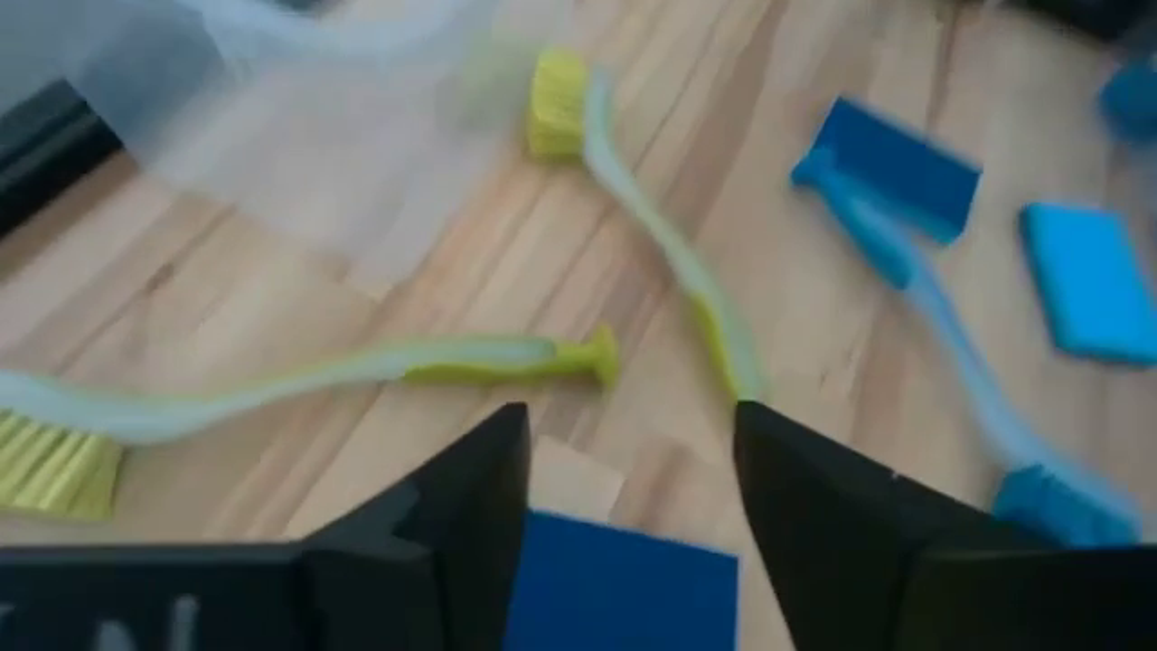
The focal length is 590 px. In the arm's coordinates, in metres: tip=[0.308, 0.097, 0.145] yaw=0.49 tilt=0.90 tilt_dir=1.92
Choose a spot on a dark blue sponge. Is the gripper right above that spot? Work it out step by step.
Dark blue sponge: at (624, 590)
Where the gripper would land: (548, 564)
Gap right in the image ≈ 0.030 m
Gap up in the image ≈ -0.009 m
Image right, in the arm's axes = (cos(yaw), sin(yaw)) = (cos(0.49), sin(0.49)) = (0.882, 0.471)
Image up, in the arm's axes = (-sin(yaw), cos(yaw)) = (-0.471, 0.882)
Move = gap right * image right + gap up * image up = 0.030 * (0.882, 0.471) + (-0.009) * (-0.471, 0.882) = (0.031, 0.006) m
Goal = tip + move = (0.308, 0.097) + (0.031, 0.006) = (0.339, 0.103) m
Distance to move = sqrt(0.031^2 + 0.006^2) = 0.032 m
Lined up (within 0.02 m)? 0.032 >= 0.02, so no
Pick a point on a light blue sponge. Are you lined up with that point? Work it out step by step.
Light blue sponge: at (1081, 261)
Where the gripper would land: (548, 564)
Gap right in the image ≈ 0.323 m
Gap up in the image ≈ 0.179 m
Image right, in the arm's axes = (cos(yaw), sin(yaw)) = (cos(0.49), sin(0.49)) = (0.882, 0.471)
Image up, in the arm's axes = (-sin(yaw), cos(yaw)) = (-0.471, 0.882)
Move = gap right * image right + gap up * image up = 0.323 * (0.882, 0.471) + 0.179 * (-0.471, 0.882) = (0.201, 0.310) m
Goal = tip + move = (0.308, 0.097) + (0.201, 0.310) = (0.509, 0.407) m
Distance to move = sqrt(0.201^2 + 0.310^2) = 0.369 m
Lined up (within 0.02 m)? 0.369 >= 0.02, so no
